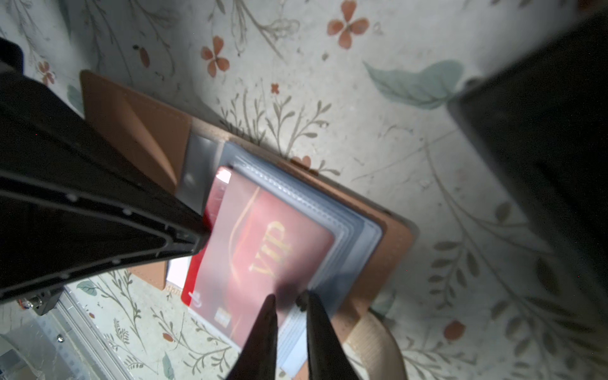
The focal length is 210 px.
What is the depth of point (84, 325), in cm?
21.6
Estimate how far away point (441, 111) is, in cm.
6.7
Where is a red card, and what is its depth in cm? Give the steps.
Position in the image: (267, 250)
Edges: (208, 241), (297, 295)
Size in the image = √((297 − 208)² + (295 − 241)²) = 104 px
Actual size ≈ 4.7 cm
Depth = focal length × actual size ÷ size in the image = 210 × 4.7 ÷ 104 = 9.5 cm
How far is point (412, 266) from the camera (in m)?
0.083
